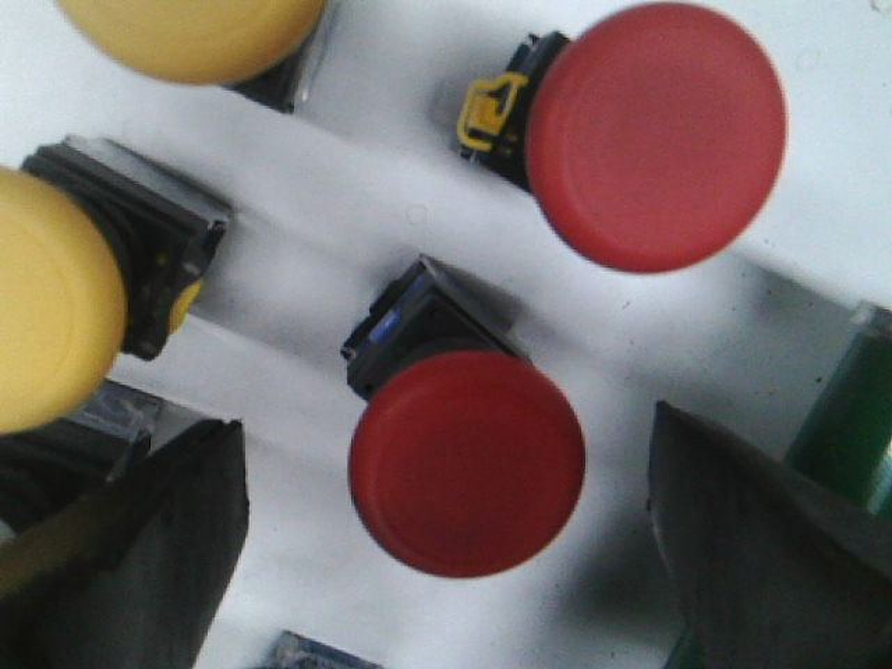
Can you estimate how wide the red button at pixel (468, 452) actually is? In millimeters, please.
That'd be about 37mm.

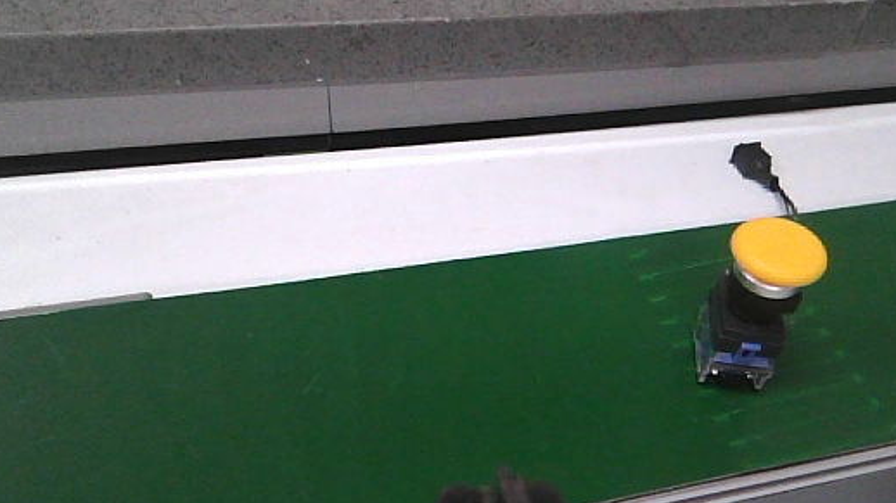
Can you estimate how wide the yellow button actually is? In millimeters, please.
That'd be about 36mm.

